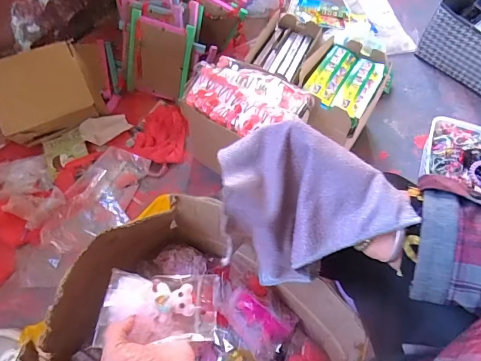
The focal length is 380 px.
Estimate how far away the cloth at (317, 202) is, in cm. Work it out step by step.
Endpoints: (259, 278), (409, 198)
Actual size ~ 15.8 cm
Apparent size = sqrt((409 - 259)**2 + (278 - 198)**2) = 170 px
Distance = focal length * actual size / apparent size = 380 * 15.8 / 170 = 35.3 cm
